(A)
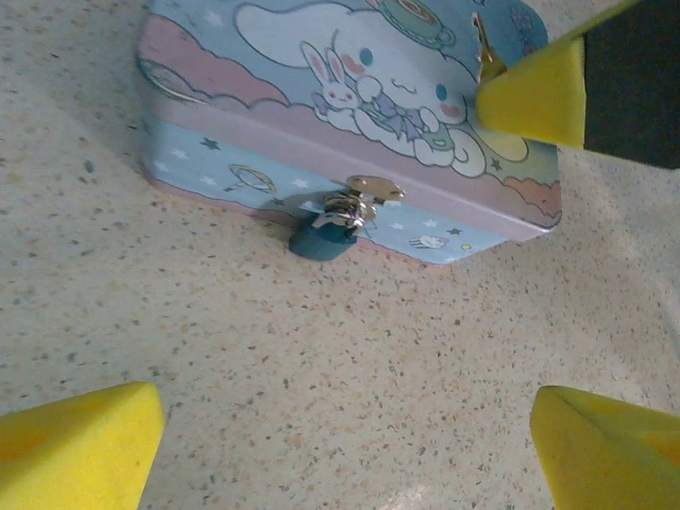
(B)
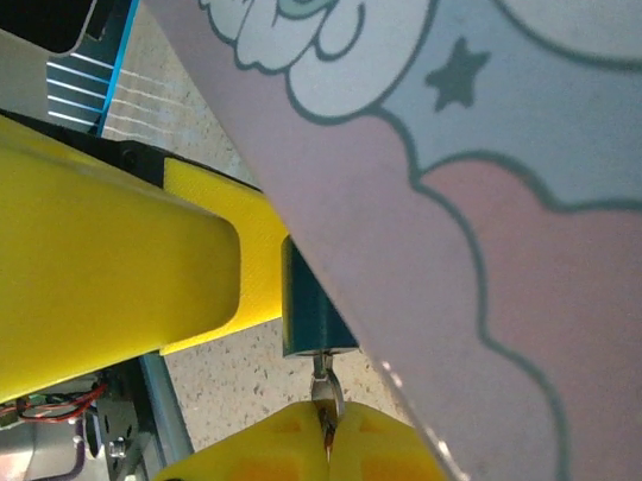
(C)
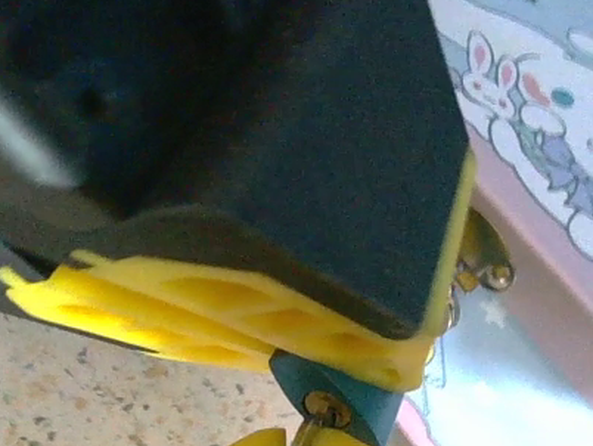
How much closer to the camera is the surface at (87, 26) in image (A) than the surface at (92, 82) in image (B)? 0.356 metres
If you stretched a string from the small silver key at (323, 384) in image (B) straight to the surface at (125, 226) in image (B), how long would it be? 0.045 metres
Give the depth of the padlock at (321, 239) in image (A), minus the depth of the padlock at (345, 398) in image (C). 0.091 metres
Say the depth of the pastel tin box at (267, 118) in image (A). 0.128 metres
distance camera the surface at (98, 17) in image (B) 0.132 metres
